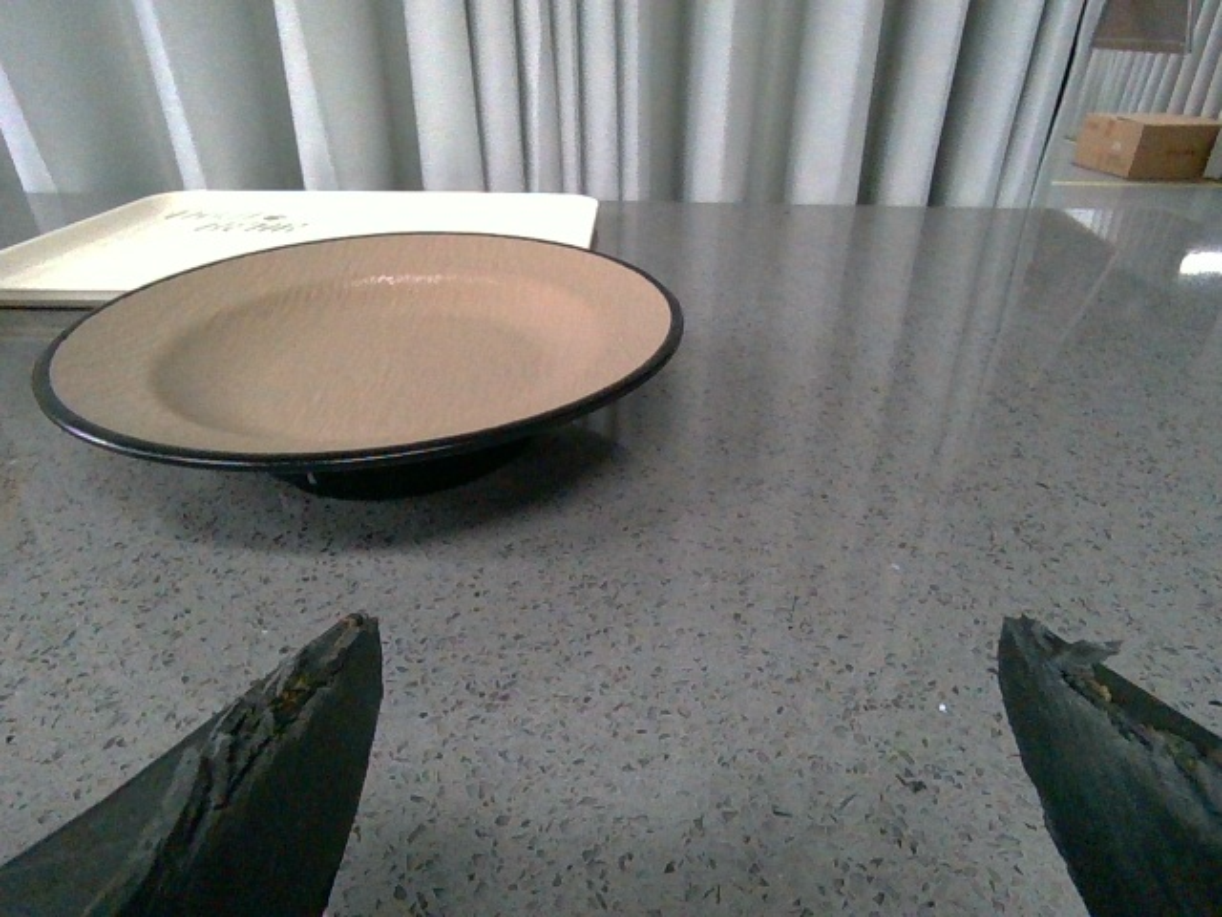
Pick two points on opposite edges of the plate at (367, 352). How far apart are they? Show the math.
True size ≈ 21.2 cm
Opposite edges: (43, 407), (676, 302)
Size in pixels = √((676 - 43)² + (407 - 302)²) = 642 px
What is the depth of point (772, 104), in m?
0.679
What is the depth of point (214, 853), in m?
0.067
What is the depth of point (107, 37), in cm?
68.6
